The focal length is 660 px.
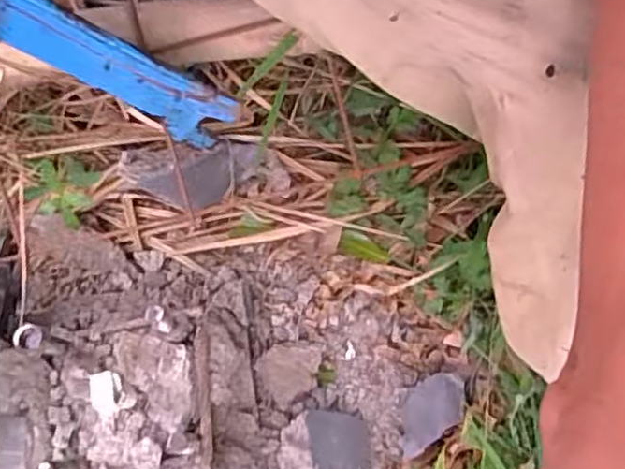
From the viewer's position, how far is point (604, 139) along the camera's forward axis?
10.27 inches

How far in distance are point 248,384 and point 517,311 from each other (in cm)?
26.7

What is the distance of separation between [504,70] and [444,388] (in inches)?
15.32

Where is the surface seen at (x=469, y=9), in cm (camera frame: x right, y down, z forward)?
(8.1, -11.6, 34.3)

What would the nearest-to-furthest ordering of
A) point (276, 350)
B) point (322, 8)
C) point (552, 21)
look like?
point (552, 21), point (322, 8), point (276, 350)

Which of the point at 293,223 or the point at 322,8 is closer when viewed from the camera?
the point at 322,8

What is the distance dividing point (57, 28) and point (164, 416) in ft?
1.03

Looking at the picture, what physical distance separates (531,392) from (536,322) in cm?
19.9

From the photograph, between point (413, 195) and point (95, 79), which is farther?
point (413, 195)

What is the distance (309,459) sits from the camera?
1.962 feet

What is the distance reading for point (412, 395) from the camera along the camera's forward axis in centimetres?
65.8

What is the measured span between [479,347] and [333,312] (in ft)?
0.51

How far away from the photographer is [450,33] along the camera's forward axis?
1.176ft

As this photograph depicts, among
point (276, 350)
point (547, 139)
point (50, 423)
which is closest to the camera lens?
point (547, 139)

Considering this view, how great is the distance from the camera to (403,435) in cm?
66.0

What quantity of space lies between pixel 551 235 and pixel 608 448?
225 millimetres

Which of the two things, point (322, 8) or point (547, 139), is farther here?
point (322, 8)

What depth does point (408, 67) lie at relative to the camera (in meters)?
0.41

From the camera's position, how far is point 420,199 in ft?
2.20

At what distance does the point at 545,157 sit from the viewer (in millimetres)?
372

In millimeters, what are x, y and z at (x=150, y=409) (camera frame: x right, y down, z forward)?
(-136, 147, 554)

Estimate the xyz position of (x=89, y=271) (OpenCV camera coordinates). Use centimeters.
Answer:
(-22.6, 3.7, 66.9)

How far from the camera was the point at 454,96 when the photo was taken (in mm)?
417
